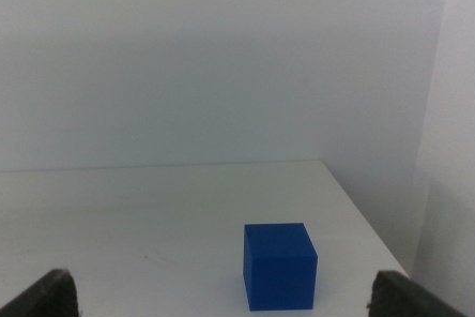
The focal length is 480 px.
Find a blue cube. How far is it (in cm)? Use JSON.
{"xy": [279, 266], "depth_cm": 36.3}
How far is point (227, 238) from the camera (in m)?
0.488
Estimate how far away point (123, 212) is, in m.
0.544
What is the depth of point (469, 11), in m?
0.545
